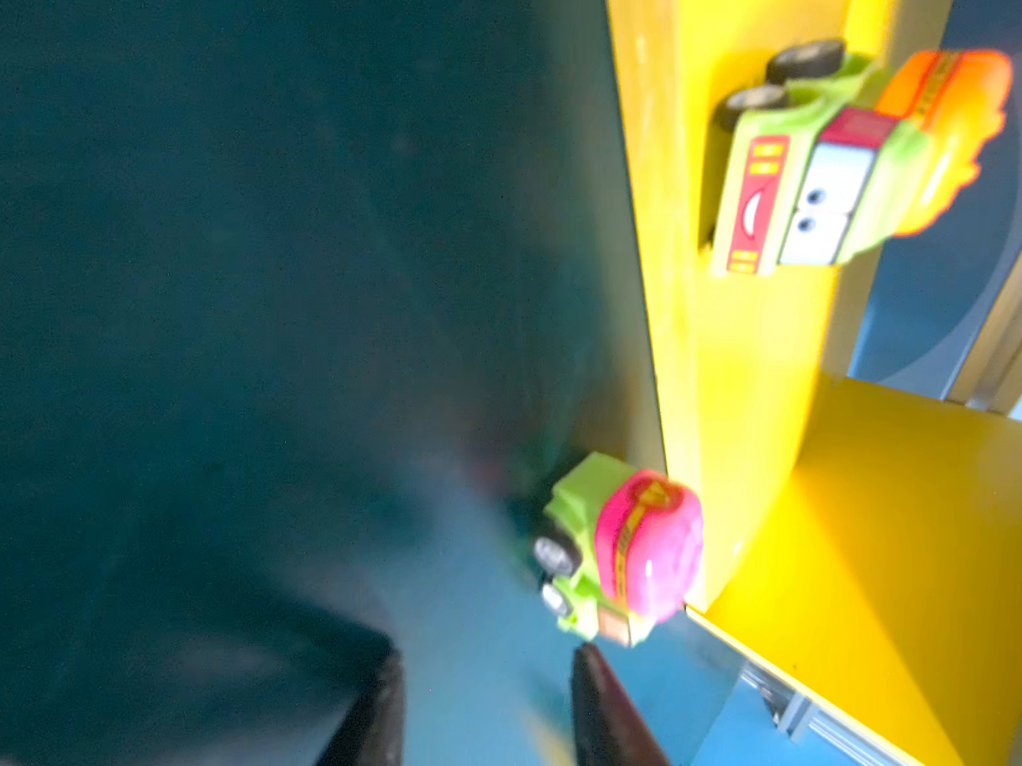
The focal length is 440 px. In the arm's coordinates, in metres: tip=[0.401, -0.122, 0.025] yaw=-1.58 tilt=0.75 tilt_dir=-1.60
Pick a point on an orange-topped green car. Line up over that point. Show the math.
Orange-topped green car: at (856, 145)
Going straight down, the gripper lands at: (454, 621)
Gap right in the image ≈ 0.055 m
Gap up in the image ≈ 0.092 m
Image right, in the arm's axes = (cos(yaw), sin(yaw)) = (cos(-1.58), sin(-1.58)) = (-0.009, -1.000)
Image up, in the arm's axes = (-sin(yaw), cos(yaw)) = (1.000, -0.009)
Move = gap right × image right + gap up × image up = 0.055 × (-0.009, -1.000) + 0.092 × (1.000, -0.009) = (0.092, -0.056) m
Goal = tip + move = (0.401, -0.122) + (0.092, -0.056) = (0.493, -0.178) m
Length of the move = √(0.092² + (-0.056)²) = 0.108 m
Lined up already (within 0.02 m)? 0.108 ≥ 0.02, so no
